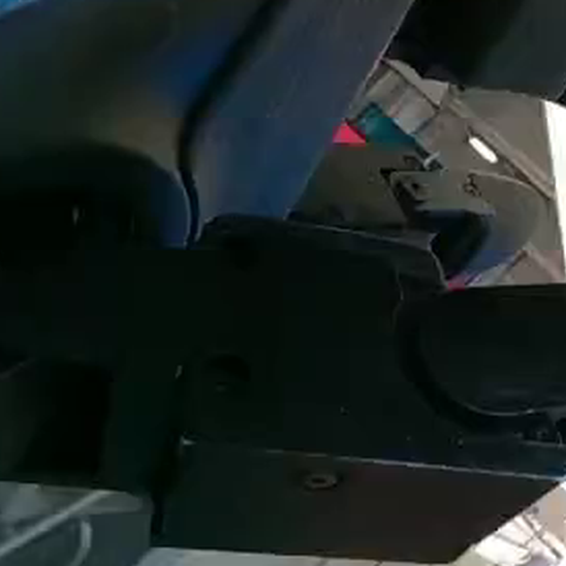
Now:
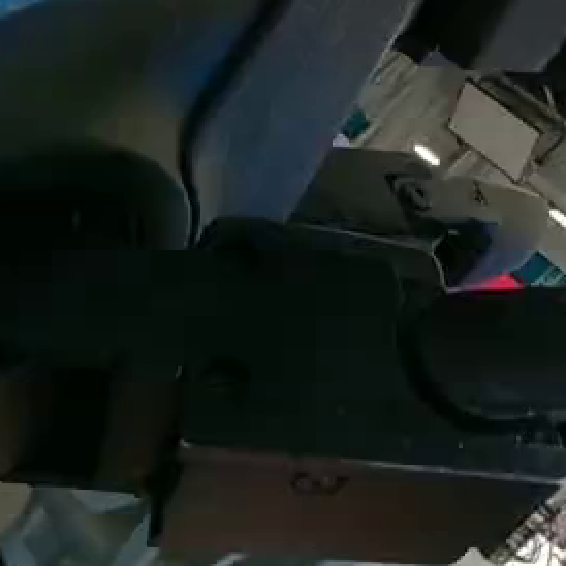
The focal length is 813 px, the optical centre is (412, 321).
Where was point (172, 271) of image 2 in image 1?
on the gripper
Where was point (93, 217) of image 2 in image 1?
on the gripper
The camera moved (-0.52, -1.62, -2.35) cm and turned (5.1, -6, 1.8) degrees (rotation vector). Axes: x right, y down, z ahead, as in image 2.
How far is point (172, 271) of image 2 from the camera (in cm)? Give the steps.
Same point in image 1: it moves with the camera, so can't triangulate
Estimated depth: about 6.9 cm
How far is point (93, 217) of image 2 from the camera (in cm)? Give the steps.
Same point in image 1: it moves with the camera, so can't triangulate
Estimated depth: about 6.8 cm
